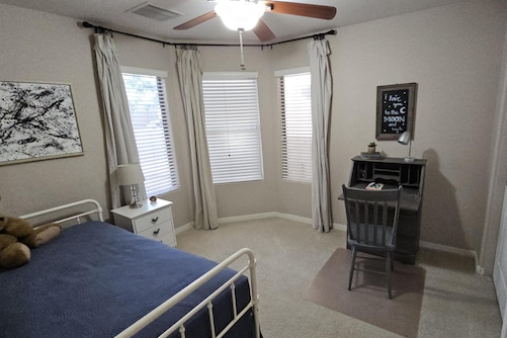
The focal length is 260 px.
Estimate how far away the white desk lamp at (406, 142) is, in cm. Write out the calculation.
Opposite edges: (402, 132), (411, 161)
Actual size: about 29.9 cm
Size in pixels = sqrt((411 - 402)^2 + (161 - 132)^2) = 30 px
Depth = focal length * actual size / size in pixels = 260 * 29.9 / 30 = 259.1 cm
